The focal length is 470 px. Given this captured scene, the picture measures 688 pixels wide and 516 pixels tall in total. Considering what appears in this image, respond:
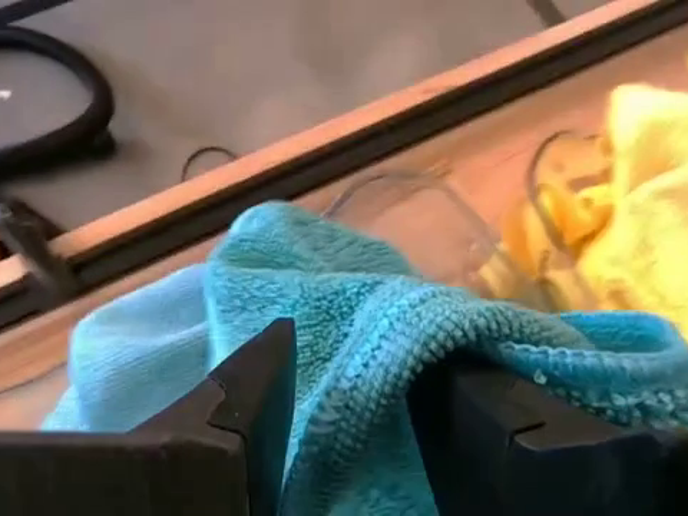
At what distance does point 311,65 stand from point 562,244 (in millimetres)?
1271

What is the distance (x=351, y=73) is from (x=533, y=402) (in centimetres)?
142.0

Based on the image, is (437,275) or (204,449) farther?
(437,275)

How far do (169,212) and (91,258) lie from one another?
5.7 centimetres

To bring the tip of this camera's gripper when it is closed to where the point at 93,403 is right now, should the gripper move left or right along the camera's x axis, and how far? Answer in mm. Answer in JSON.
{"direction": "left", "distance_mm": 93}

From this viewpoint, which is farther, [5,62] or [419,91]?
[5,62]

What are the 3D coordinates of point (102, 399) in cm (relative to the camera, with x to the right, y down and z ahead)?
(-8.8, 5.1, 16.2)

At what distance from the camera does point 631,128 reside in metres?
0.227

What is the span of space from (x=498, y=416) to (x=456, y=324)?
0.020m

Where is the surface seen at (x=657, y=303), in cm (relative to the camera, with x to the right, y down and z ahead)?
(13.5, 2.0, 20.9)

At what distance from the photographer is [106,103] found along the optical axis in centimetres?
122.1

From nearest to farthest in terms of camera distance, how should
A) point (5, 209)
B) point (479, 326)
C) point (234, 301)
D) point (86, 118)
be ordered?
1. point (479, 326)
2. point (234, 301)
3. point (5, 209)
4. point (86, 118)

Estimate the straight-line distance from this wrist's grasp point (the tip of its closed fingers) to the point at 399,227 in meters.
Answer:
0.203

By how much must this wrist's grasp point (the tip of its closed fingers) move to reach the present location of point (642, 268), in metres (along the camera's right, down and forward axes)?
(0.131, -0.015, 0.106)

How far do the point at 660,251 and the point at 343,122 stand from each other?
19.5cm

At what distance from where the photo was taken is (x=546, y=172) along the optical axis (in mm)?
321

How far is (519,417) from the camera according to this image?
64mm

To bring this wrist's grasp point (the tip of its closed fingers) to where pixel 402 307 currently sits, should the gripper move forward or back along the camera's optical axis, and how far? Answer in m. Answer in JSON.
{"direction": "back", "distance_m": 0.022}

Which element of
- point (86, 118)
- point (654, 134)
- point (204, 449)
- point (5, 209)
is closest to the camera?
point (204, 449)

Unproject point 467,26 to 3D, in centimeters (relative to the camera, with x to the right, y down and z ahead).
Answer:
(37.7, -70.9, 144.8)

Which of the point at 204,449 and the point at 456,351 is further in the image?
the point at 456,351

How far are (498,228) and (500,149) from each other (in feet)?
0.193

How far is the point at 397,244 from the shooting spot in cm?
30.2

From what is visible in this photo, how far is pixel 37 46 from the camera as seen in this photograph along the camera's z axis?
1.297 m

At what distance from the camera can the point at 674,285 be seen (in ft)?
0.673

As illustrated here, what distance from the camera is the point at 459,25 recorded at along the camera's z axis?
1.449 meters

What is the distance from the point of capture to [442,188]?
317 millimetres
